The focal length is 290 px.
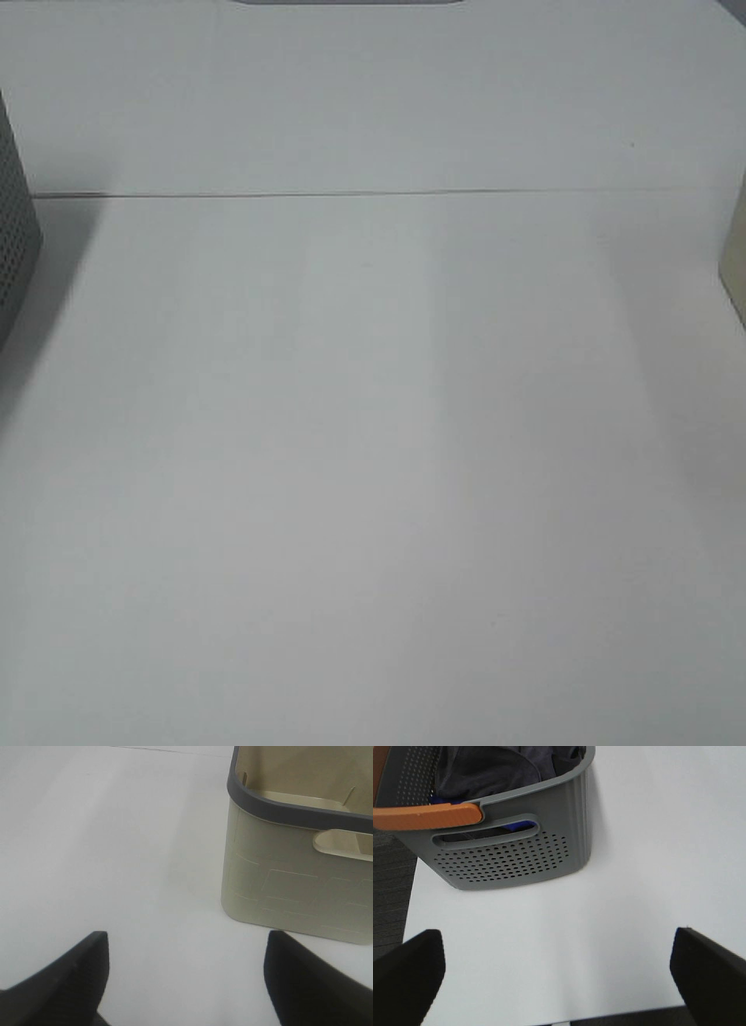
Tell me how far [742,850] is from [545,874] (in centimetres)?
28.7

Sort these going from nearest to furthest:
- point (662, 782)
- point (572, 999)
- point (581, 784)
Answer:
point (581, 784) < point (572, 999) < point (662, 782)

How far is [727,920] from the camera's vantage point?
0.370 meters

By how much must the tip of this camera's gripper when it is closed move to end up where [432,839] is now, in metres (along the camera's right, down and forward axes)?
(-0.137, -0.069, 0.195)

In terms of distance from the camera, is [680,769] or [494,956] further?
[680,769]

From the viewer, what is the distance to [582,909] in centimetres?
40.8

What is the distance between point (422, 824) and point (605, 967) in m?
0.267

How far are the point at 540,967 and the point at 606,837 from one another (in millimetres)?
226

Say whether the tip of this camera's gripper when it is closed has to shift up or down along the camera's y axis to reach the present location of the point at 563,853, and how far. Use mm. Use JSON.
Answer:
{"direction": "up", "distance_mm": 59}

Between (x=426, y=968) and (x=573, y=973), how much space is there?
28.5cm

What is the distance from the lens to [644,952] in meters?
0.365

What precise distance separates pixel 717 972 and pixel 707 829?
0.409 metres

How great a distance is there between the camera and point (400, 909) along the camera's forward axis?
129.5 centimetres

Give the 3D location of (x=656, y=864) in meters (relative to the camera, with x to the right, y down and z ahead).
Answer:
(0.145, -0.013, 0.427)

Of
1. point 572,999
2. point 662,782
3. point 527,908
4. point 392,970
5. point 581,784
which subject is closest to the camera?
point 392,970

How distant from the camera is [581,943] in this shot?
15.12 inches

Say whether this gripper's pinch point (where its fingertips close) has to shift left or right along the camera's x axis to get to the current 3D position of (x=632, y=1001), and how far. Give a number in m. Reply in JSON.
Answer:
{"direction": "right", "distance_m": 0.088}

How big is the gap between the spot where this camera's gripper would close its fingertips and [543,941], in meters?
0.279

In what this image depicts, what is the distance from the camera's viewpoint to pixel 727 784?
0.488 meters

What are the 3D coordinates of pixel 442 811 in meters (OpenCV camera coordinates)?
(-0.109, -0.058, 0.272)

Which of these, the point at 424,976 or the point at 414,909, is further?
the point at 414,909

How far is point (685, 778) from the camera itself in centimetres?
50.9

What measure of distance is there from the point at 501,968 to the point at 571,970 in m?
0.093

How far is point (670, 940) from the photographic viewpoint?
368mm

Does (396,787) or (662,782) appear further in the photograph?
(662,782)

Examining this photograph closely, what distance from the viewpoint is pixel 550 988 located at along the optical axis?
1.186 ft

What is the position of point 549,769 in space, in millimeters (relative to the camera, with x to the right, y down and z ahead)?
(-14, -160, 443)
